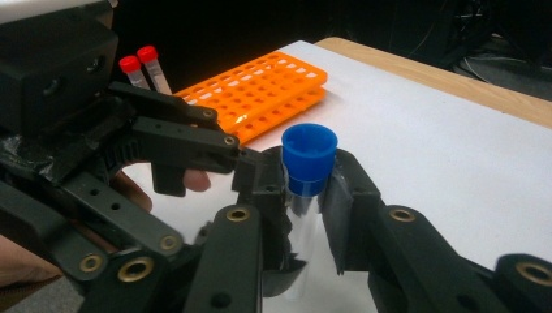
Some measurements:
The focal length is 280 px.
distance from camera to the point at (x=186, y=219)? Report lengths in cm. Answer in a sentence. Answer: The depth is 29.6 centimeters.
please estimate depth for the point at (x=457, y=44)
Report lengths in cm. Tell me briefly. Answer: Depth: 156.8 centimeters.
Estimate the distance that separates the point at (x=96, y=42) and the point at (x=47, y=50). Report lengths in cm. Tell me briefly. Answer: Roughly 2.0 centimeters.
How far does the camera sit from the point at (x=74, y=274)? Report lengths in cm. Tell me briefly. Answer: 8.0 centimeters, roughly.
